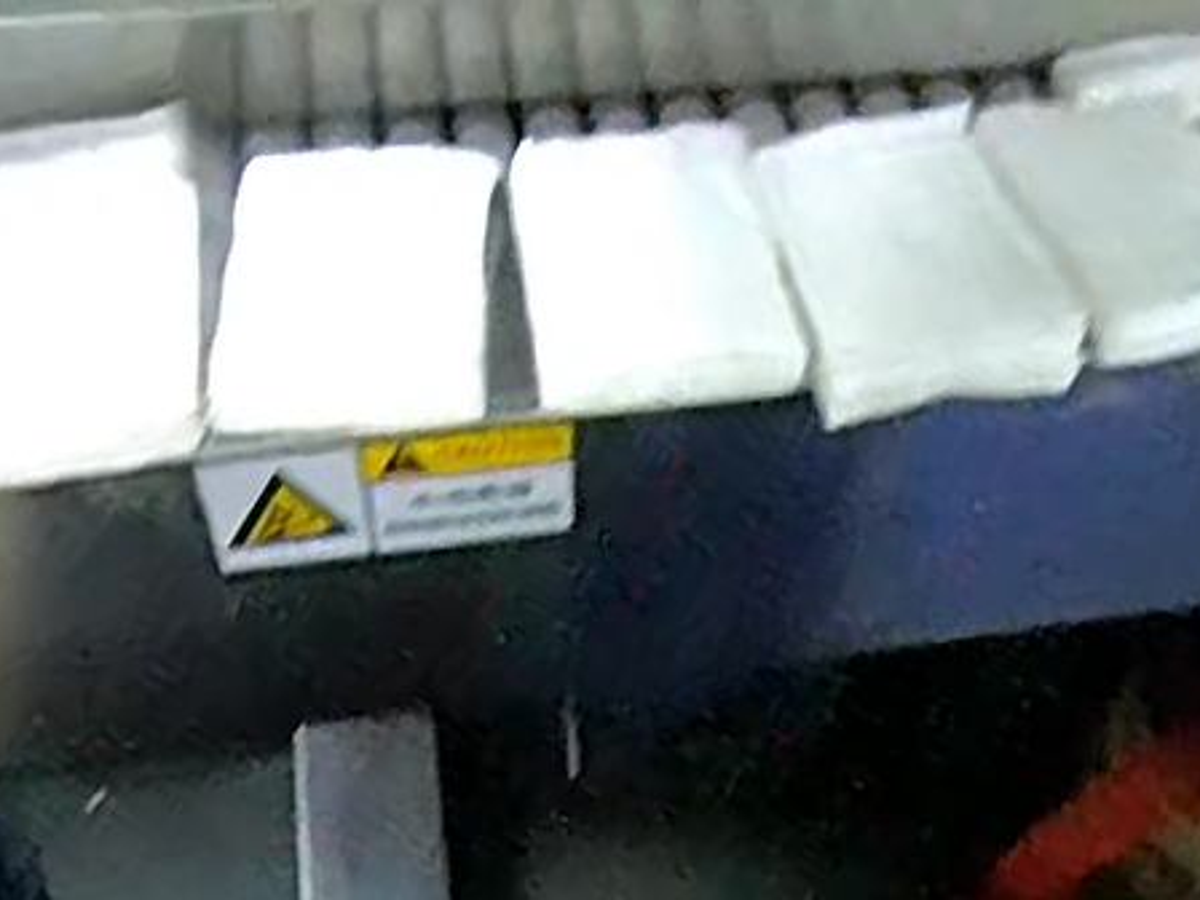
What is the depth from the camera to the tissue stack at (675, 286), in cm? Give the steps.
Edge pixels: (524, 293), (789, 295)
Actual span across the line of sight ≈ 7.7 cm
Span in the image = √((789 − 524)² + (295 − 293)²) = 265 px
Focal length ≈ 1570 px
Distance from the camera = focal length × actual span / span in the image = 1570 × 7.7 / 265 = 45.6 cm
